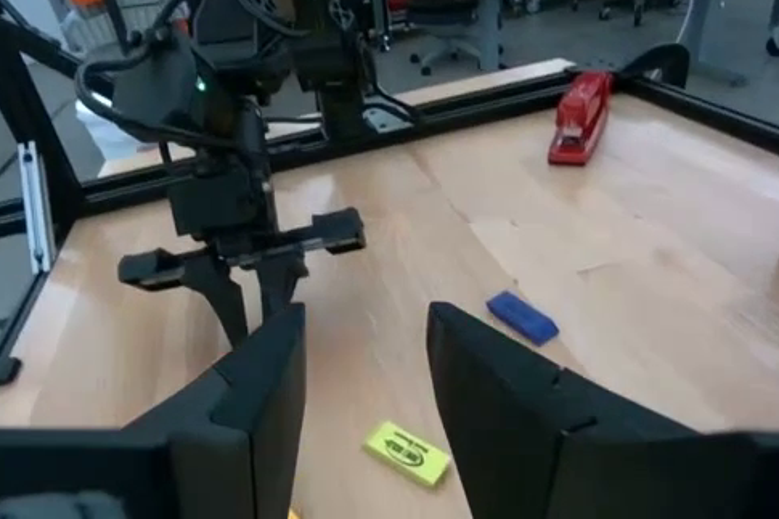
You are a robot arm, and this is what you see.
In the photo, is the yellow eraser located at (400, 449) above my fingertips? no
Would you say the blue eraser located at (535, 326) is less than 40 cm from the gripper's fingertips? yes
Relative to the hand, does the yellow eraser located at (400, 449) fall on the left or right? right
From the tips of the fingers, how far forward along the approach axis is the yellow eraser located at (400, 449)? 13.5 cm
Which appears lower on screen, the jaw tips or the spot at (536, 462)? the spot at (536, 462)
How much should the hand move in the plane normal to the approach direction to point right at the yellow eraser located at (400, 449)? right: 3.6 cm; down: 16.1 cm
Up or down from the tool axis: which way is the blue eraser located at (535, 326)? down
